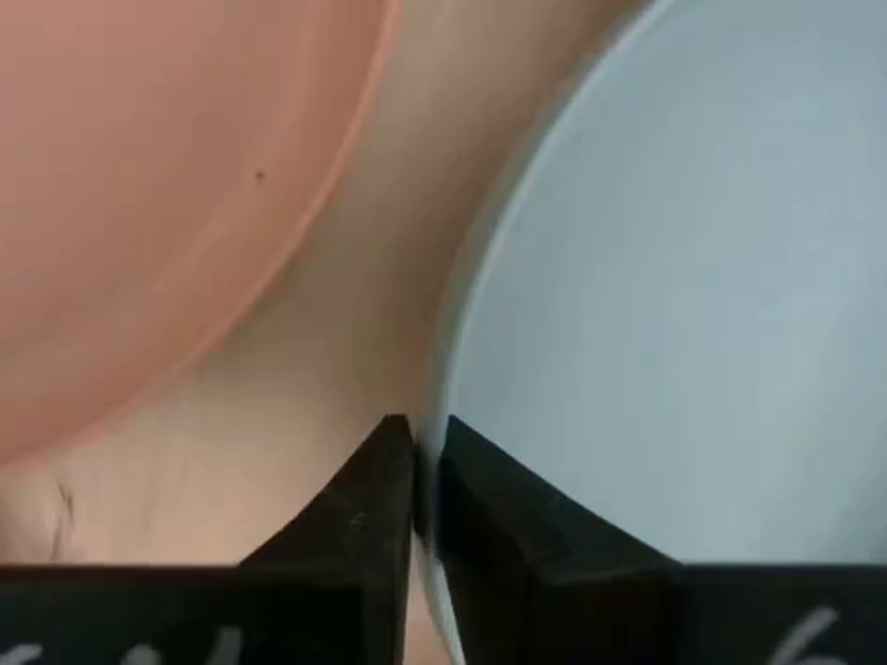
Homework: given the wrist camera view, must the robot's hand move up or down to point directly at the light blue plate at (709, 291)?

up

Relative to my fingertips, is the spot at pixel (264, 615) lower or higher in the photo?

lower

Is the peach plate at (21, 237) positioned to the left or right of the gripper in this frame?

left

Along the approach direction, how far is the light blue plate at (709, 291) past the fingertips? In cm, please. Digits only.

3.0

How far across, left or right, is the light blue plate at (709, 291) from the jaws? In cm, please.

6.3 right

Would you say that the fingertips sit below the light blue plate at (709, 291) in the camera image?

yes

